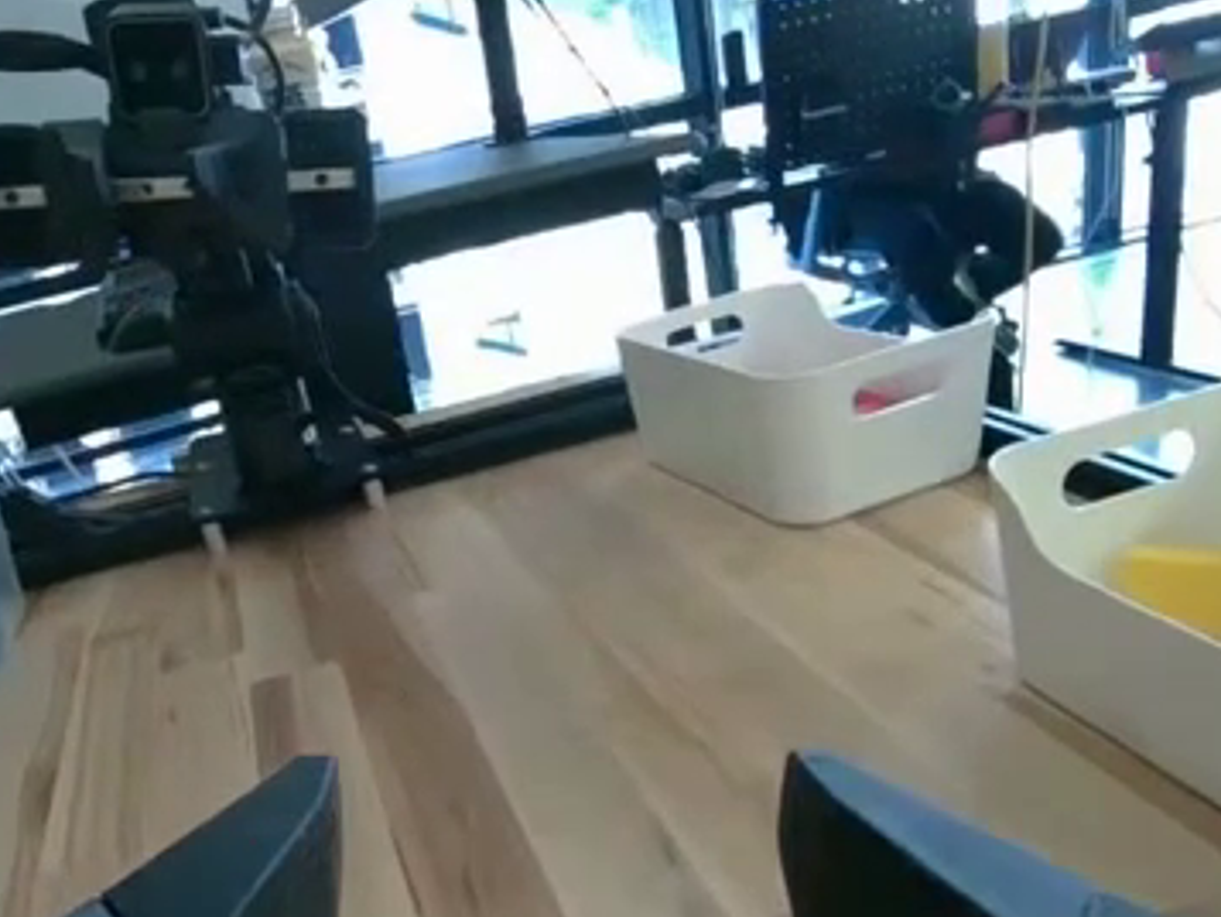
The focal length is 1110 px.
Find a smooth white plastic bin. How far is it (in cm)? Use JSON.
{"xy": [808, 415], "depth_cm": 53.9}
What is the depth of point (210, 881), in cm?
7.7
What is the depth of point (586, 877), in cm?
36.0
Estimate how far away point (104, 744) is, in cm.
50.6
